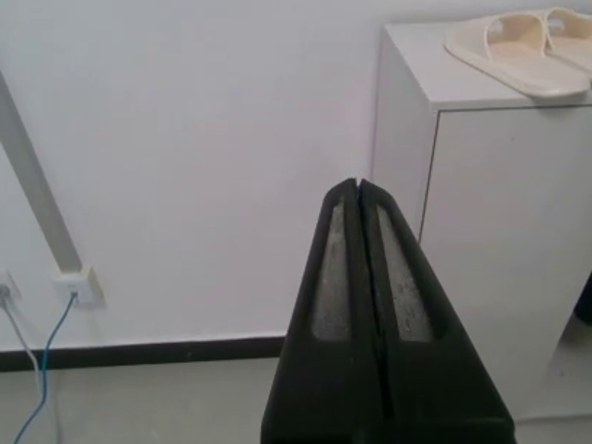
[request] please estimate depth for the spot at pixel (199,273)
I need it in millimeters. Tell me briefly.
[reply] 826 mm.
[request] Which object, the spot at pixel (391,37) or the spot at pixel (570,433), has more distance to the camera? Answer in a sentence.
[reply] It's the spot at pixel (570,433).
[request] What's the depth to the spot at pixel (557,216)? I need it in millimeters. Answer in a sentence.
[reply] I'd say 482 mm.
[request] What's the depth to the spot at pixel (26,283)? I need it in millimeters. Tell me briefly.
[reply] Around 823 mm.
